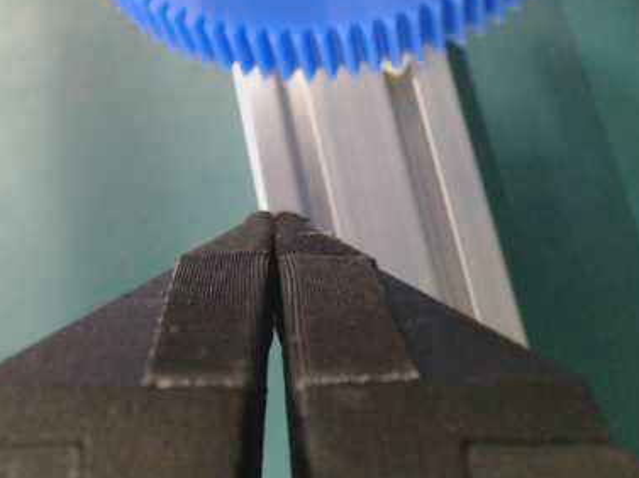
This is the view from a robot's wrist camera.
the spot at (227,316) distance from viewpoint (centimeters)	11.2
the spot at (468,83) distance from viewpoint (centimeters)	32.6
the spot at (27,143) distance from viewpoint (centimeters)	32.8
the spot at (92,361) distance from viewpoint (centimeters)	9.9
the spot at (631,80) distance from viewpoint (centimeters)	32.5
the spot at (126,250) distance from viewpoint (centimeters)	31.4
